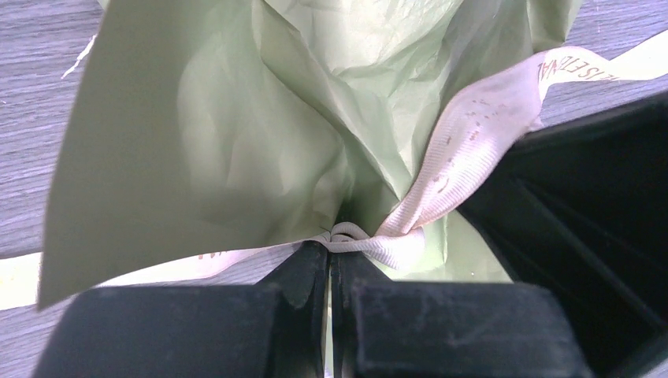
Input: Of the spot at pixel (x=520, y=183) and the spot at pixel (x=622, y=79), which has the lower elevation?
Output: spot at pixel (x=622, y=79)
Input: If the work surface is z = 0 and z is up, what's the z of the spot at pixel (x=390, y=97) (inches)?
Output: 3.0
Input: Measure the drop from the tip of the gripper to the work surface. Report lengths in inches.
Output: 1.3
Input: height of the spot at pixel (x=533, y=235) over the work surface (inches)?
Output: 4.0
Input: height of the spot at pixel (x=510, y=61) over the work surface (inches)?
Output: 1.7
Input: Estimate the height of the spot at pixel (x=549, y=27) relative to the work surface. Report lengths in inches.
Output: 1.2
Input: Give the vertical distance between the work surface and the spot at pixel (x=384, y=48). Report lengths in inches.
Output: 3.2
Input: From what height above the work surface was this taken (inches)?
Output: 6.8
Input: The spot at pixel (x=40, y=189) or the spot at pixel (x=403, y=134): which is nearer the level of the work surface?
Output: spot at pixel (x=40, y=189)
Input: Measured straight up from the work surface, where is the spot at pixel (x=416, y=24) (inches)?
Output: 3.2
